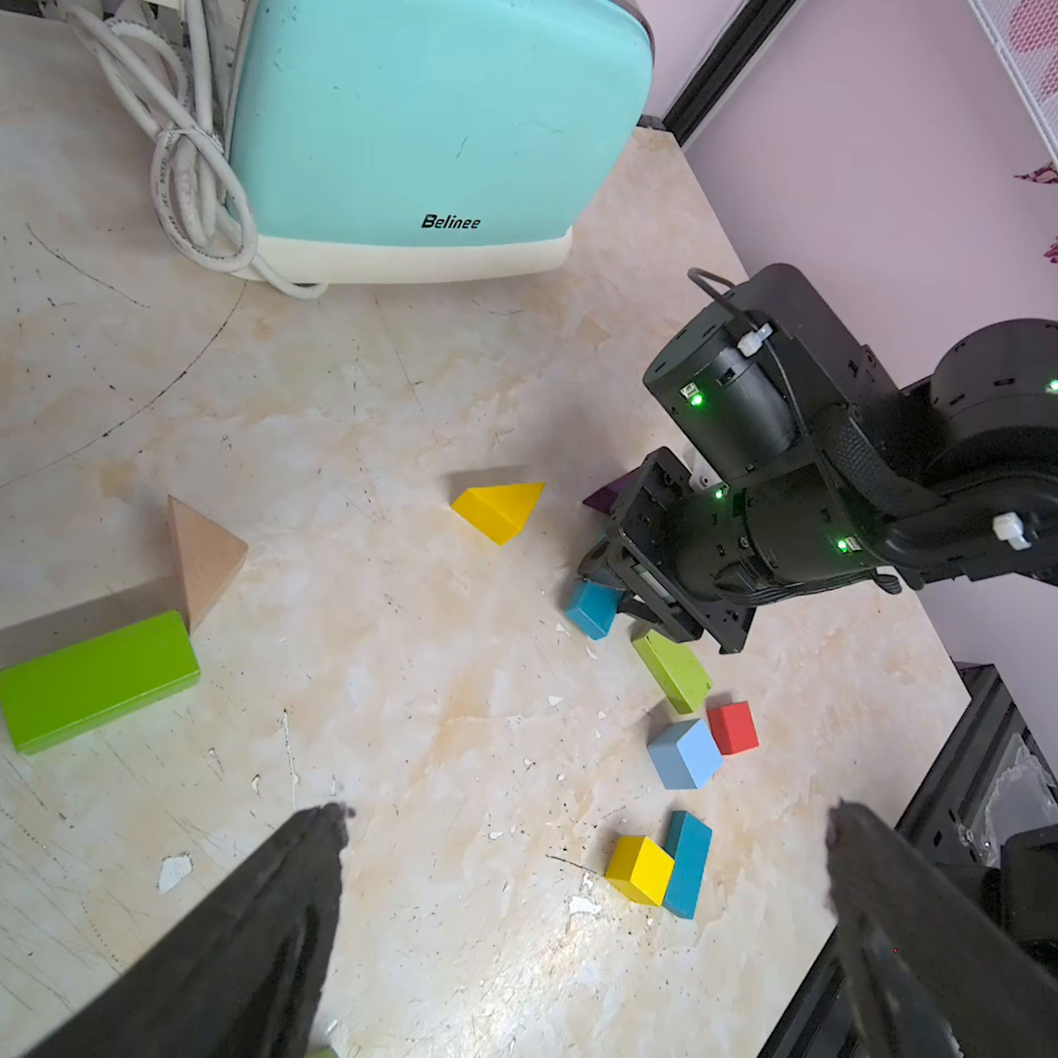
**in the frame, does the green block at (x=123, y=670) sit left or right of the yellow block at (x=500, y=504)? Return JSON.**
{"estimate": "left"}

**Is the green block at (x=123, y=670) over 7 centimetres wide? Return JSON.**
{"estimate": false}

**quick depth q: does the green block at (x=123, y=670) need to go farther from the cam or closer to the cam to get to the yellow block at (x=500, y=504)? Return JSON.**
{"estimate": "farther"}

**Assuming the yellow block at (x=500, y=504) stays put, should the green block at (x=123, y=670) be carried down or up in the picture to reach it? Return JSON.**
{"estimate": "up"}

